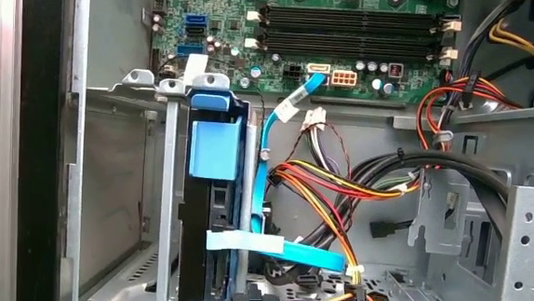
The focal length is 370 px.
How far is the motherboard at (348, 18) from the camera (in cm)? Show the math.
Actual size ≈ 23.4 cm
Opposite edges: (154, 6), (459, 26)
Size in the image = √((459 - 154)² + (26 - 6)²) = 306 px
Distance = focal length × actual size / size in the image = 370 × 23.4 / 306 = 28.3 cm
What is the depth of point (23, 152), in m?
0.161
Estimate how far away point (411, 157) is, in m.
0.255
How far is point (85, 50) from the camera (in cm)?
16.2
